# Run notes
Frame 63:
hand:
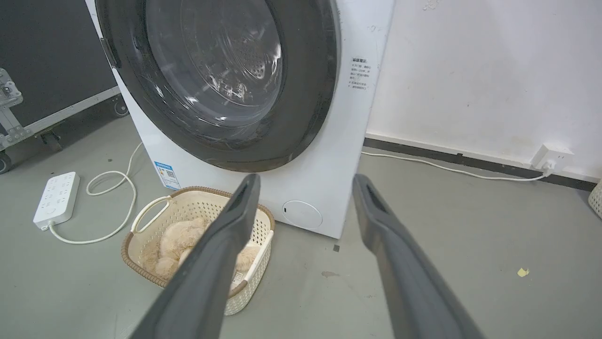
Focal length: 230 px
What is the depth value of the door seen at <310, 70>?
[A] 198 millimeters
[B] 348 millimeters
B
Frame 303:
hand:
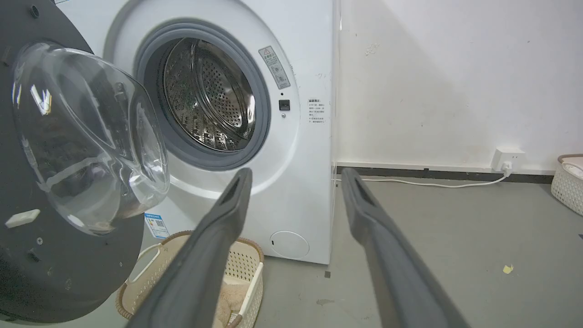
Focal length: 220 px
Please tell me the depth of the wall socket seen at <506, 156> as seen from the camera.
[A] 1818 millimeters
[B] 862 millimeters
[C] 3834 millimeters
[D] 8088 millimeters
B
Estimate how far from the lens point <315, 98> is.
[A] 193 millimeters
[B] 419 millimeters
B
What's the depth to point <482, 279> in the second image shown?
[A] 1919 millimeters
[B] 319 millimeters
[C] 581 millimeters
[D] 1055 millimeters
C
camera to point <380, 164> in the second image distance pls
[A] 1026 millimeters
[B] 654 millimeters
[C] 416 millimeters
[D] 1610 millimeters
A
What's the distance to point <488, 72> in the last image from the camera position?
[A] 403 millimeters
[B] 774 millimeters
B
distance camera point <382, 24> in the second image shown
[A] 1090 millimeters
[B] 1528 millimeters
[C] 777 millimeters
C
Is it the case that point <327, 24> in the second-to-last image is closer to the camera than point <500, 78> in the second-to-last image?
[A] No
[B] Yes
B
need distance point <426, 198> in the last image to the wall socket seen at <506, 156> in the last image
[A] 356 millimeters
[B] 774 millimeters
A
